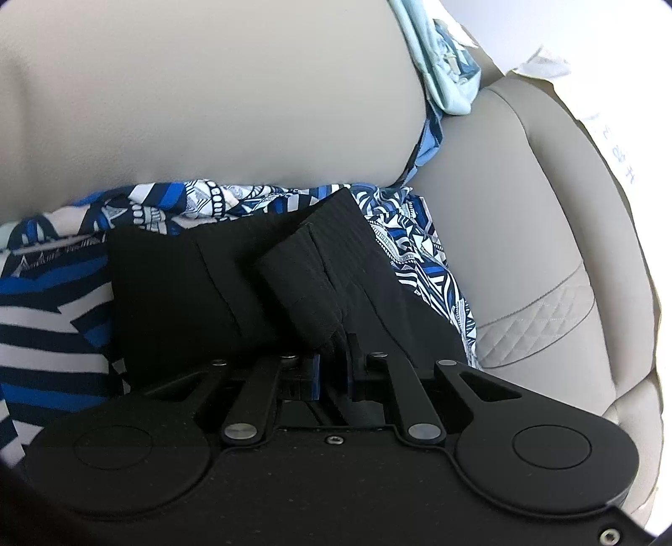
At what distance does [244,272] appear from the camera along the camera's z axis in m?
0.142

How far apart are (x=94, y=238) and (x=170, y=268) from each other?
4.1cm

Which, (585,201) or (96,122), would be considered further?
(585,201)

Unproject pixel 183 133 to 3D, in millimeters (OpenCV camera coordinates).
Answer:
(-73, -62, 128)

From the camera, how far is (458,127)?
1.430 ft

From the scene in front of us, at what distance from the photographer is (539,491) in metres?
0.035

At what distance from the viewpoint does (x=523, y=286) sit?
0.419 meters

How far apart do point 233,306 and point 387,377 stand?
0.074 meters

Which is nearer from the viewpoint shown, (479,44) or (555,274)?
(555,274)

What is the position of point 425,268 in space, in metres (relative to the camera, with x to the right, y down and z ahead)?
(0.115, 0.004, 0.395)

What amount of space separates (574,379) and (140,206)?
635 mm

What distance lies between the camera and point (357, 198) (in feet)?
1.029

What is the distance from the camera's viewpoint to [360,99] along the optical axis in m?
0.245

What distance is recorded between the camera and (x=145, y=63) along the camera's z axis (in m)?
0.091

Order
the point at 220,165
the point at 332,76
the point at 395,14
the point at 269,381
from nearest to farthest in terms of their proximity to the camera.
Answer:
1. the point at 269,381
2. the point at 220,165
3. the point at 332,76
4. the point at 395,14

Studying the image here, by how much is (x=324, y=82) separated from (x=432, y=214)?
0.309 metres

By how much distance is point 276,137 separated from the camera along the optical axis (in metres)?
0.188

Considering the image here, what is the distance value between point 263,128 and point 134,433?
17.0 centimetres

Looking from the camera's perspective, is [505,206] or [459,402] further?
[505,206]

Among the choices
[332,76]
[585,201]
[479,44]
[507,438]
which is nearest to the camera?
[507,438]

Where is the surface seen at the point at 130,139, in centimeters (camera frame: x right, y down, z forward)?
(-8.8, -5.4, 10.5)

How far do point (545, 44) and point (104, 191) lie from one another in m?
0.926

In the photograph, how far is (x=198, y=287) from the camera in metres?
0.125
